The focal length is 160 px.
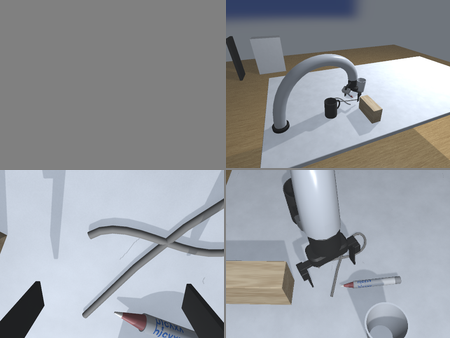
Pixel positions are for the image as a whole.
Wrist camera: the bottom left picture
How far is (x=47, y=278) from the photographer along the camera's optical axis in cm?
13.5

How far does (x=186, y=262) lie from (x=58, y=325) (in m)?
0.136

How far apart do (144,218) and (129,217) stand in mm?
12

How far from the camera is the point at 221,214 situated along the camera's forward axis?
114mm

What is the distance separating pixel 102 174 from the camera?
103 millimetres

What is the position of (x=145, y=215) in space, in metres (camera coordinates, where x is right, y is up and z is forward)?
(0.025, 0.028, 0.114)

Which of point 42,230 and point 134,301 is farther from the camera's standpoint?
point 134,301

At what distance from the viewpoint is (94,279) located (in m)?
0.136

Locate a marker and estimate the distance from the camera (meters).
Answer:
[156,326], 0.140 meters

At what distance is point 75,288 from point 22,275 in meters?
0.046

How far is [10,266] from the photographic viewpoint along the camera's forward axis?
0.130 metres

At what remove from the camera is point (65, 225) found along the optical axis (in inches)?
4.57

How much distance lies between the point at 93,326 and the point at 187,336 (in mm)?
91

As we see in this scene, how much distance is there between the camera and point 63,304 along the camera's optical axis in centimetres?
14.7

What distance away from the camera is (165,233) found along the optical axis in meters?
0.120

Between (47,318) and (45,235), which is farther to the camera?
(47,318)

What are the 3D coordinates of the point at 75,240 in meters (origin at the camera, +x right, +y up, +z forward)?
(-0.028, 0.010, 0.121)
